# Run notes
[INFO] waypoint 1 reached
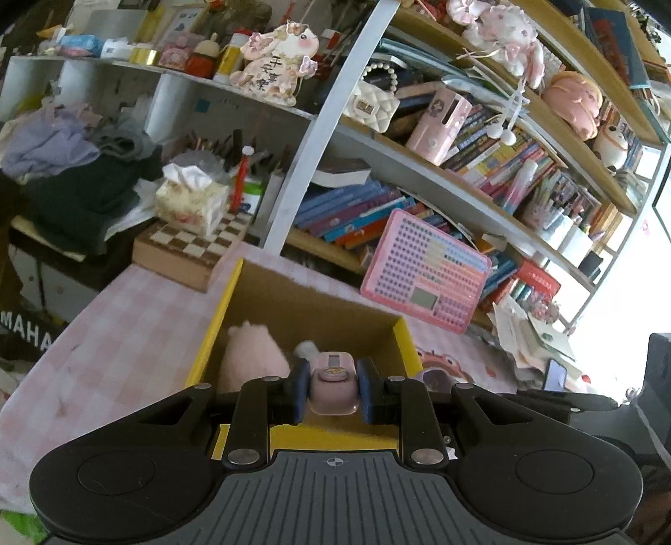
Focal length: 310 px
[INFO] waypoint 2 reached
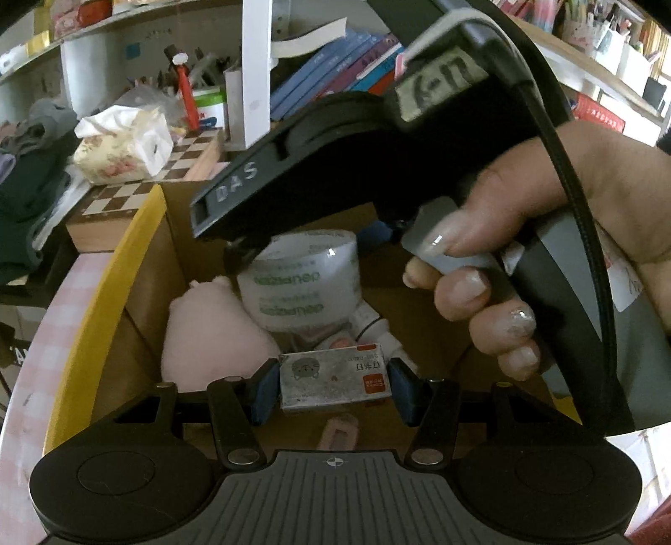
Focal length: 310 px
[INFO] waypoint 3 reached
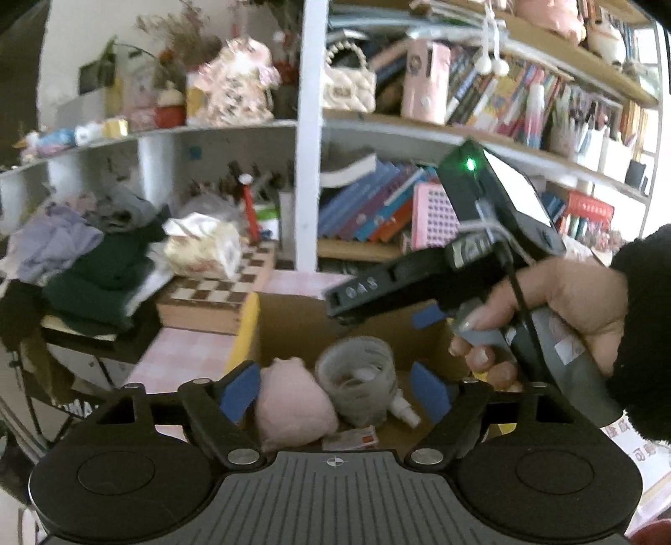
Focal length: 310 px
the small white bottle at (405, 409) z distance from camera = 0.33 meters
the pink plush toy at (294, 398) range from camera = 0.28 meters
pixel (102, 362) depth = 0.95 meters
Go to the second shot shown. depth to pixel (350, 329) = 0.23 meters
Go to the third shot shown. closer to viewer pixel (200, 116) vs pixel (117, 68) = pixel (200, 116)
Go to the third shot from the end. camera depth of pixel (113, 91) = 0.69 meters
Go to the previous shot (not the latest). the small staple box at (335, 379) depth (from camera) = 0.13 meters
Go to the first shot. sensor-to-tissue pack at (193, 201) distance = 0.47 meters
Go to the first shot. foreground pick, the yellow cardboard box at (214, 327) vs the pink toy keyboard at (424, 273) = the yellow cardboard box
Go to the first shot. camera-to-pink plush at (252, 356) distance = 0.32 meters
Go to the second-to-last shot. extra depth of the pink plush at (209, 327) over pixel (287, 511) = 0.13 meters
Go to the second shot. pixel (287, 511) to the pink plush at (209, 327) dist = 0.15 meters
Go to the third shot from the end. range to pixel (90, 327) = 0.30 meters
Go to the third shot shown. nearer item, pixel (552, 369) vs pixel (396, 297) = pixel (552, 369)
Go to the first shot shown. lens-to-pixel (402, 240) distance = 0.71 meters
